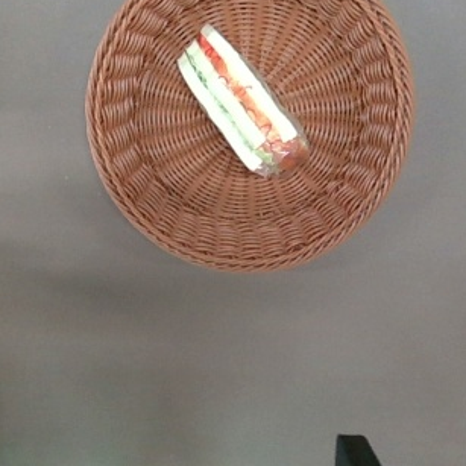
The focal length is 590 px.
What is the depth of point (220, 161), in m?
0.585
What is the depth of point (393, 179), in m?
0.541
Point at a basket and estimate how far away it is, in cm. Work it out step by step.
Position in the image: (295, 11)
Edge pixels: (87, 105), (412, 105)
Span in the image = 412 - 87 = 325 px
Physical span ~ 29.0 cm
Distance from the camera = focal length * physical span / span in the image = 590 * 29.0 / 325 = 52.6 cm
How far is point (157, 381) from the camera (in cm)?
68.3
